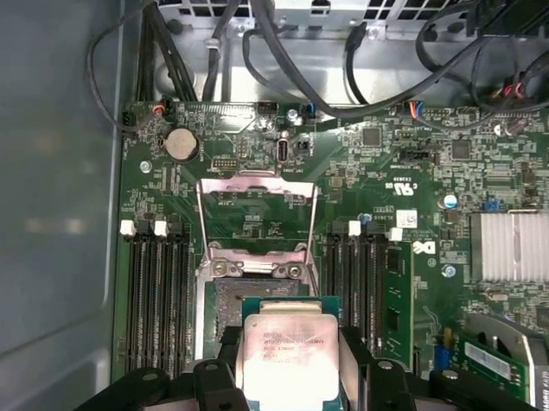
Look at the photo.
### If I drew a straight line from the cpu at (287,361) to pixel (114,212), how long would it be?
Around 140 mm.

### Give an estimate of the distance between pixel (53,61) and pixel (386,376).
Around 187 mm.

### Does the cpu at (287,361) appear closer to the camera than pixel (512,192) in this picture? Return a boolean.
True

### Which sits further from the lens, pixel (386,376) or pixel (53,61)?
Pixel (53,61).

